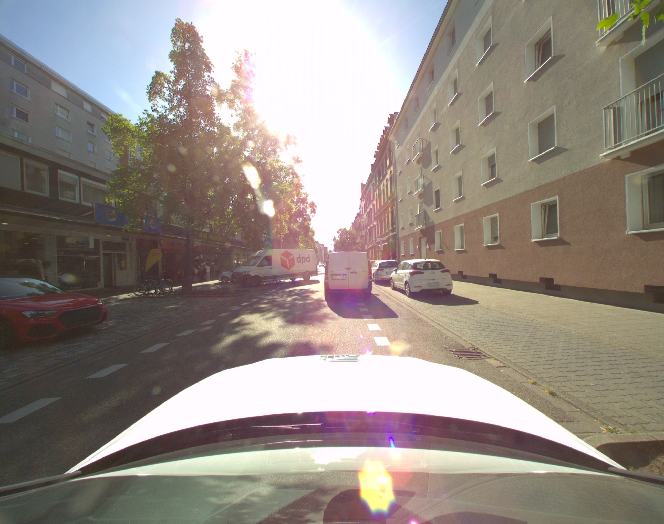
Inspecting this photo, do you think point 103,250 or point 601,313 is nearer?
point 601,313

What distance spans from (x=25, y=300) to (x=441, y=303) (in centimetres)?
1044

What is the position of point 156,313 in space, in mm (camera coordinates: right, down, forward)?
(-5977, 1746, 8237)

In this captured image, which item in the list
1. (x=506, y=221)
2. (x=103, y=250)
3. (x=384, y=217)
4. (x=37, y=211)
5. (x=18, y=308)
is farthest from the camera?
(x=384, y=217)

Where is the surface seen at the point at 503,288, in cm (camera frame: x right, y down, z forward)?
(699, 117, 1042)

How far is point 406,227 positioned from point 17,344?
23.6 metres

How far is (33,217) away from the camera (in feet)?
32.5

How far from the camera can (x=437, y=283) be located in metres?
9.42

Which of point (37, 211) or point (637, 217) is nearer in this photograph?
point (637, 217)

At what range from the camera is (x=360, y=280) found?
9252 millimetres

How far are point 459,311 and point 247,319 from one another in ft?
19.4

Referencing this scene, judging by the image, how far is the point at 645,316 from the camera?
17.2ft

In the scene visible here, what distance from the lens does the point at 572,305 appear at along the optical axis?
6723 mm

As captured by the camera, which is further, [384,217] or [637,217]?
[384,217]

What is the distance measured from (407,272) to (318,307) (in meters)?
4.07

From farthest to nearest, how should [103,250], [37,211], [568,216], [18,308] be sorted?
1. [103,250]
2. [37,211]
3. [568,216]
4. [18,308]

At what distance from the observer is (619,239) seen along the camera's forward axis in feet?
20.3

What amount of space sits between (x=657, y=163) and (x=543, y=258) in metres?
3.61

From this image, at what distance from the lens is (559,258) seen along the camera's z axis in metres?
7.85

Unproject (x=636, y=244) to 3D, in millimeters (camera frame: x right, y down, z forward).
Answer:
(7057, -369, 5837)

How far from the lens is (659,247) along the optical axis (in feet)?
17.9

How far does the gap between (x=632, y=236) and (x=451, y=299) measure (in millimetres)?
4575

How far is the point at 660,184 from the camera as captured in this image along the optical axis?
5927 mm
